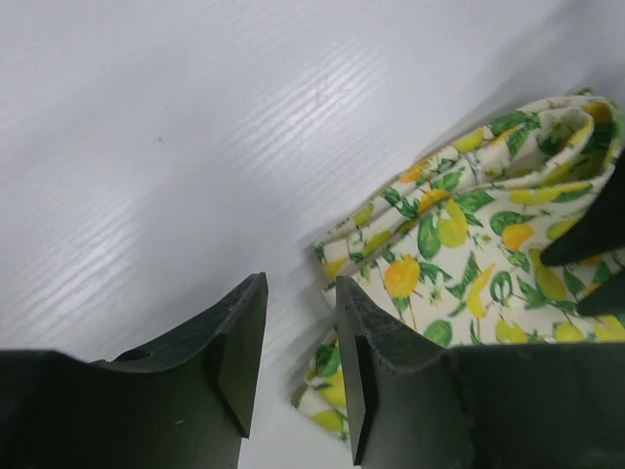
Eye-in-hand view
> Give the pixel coordinates of the lemon skirt.
(x=459, y=254)
> Order pixel (x=471, y=178) and pixel (x=4, y=239) by distance to the camera: which is closest?
pixel (x=4, y=239)
